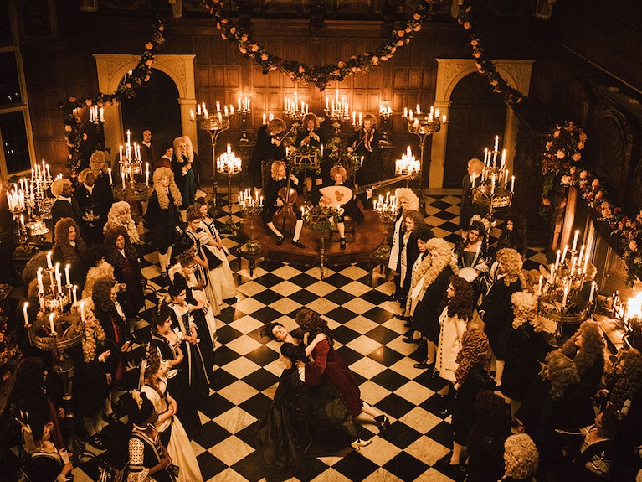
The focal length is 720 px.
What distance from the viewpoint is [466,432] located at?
7.80 m

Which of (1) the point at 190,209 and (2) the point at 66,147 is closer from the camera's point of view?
(1) the point at 190,209

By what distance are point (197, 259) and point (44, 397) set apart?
10.8 ft

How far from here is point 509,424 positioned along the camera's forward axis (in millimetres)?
6885

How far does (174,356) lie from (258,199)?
162 inches

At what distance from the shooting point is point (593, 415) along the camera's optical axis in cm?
790

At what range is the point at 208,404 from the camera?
901 cm

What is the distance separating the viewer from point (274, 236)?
12775 mm

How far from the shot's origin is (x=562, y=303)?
7.67 m

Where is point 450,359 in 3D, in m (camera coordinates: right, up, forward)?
(1.60, -1.46, 8.97)

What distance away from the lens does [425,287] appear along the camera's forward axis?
9.67 meters

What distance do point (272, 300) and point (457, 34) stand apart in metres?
6.79

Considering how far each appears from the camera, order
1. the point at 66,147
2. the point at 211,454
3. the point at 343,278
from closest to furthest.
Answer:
the point at 211,454
the point at 343,278
the point at 66,147

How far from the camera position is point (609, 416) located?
7.05m

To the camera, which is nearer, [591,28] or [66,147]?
[591,28]

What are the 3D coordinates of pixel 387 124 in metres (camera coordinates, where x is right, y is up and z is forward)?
(1.38, 2.42, 15.10)

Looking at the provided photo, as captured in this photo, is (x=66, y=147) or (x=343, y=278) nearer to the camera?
(x=343, y=278)

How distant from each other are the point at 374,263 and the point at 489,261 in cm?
246

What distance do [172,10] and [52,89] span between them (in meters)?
2.81

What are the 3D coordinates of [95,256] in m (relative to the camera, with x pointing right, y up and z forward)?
(-2.87, -0.19, 9.21)

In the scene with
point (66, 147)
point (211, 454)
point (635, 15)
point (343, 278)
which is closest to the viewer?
point (211, 454)

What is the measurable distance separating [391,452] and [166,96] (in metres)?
14.6

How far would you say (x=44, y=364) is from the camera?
27.2 ft
